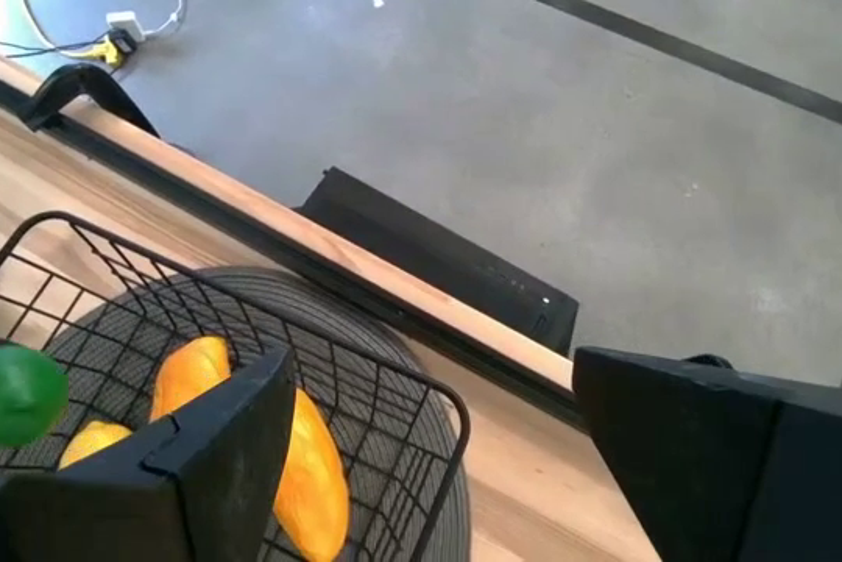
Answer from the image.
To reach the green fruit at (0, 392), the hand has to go left.
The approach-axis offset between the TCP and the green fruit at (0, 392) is 117 millimetres.
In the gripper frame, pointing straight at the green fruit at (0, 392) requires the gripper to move down.
